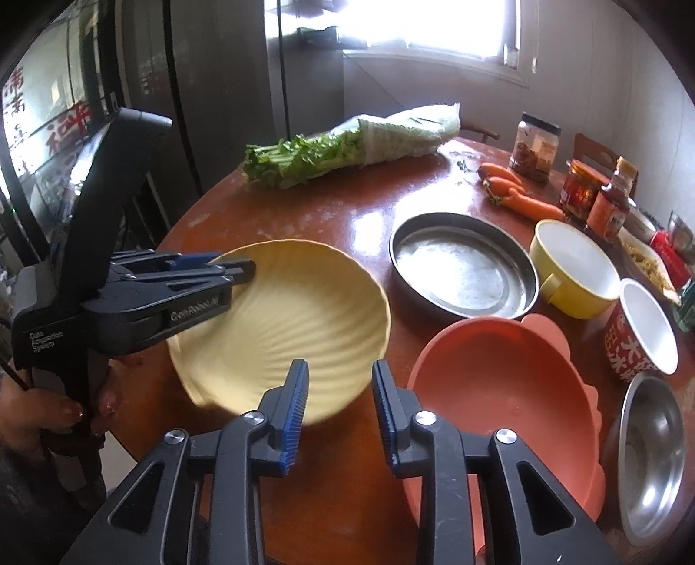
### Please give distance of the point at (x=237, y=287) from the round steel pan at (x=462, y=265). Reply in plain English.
The point at (x=237, y=287) and the round steel pan at (x=462, y=265) are 19.8 cm apart.

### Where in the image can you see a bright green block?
I don't see any bright green block in this image.

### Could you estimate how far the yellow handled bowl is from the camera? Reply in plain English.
The yellow handled bowl is at a depth of 21.2 cm.

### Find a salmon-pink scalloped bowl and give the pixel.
(x=499, y=391)

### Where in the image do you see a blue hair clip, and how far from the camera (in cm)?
I can't answer that: there isn't a blue hair clip in the photo.

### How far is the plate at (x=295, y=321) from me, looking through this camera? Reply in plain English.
Looking through the camera, the plate at (x=295, y=321) is about 18.5 cm away.

